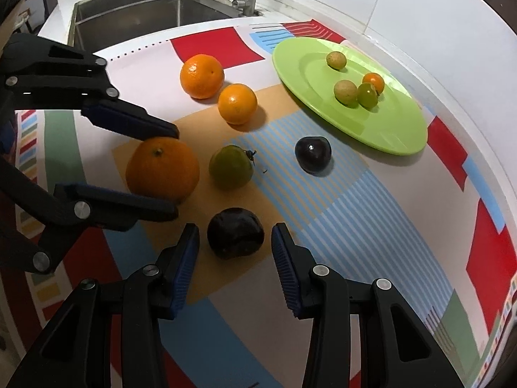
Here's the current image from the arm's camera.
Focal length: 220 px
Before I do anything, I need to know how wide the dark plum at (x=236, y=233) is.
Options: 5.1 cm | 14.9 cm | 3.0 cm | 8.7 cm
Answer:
3.0 cm
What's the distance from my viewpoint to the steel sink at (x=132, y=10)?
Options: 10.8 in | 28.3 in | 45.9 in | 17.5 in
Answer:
17.5 in
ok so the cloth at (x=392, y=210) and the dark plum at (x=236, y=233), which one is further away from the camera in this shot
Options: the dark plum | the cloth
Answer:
the cloth
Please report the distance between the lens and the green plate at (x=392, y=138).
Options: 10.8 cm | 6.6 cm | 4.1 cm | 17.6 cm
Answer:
17.6 cm
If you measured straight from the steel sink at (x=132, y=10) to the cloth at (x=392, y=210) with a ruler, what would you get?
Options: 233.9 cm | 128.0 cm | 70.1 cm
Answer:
70.1 cm
